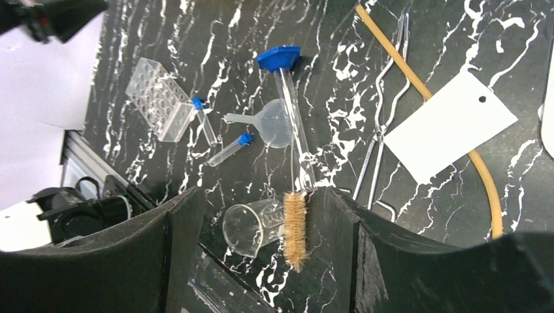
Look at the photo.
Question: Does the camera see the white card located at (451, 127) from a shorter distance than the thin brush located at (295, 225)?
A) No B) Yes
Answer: B)

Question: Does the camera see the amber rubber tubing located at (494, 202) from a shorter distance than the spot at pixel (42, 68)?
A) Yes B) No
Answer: A)

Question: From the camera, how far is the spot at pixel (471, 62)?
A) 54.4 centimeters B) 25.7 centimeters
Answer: B)

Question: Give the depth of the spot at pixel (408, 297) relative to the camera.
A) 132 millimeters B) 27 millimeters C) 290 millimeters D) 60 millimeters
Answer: D)

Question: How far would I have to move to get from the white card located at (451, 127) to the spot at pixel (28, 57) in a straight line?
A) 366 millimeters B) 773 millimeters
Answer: B)

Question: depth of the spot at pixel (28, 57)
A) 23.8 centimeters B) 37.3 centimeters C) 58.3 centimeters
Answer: C)

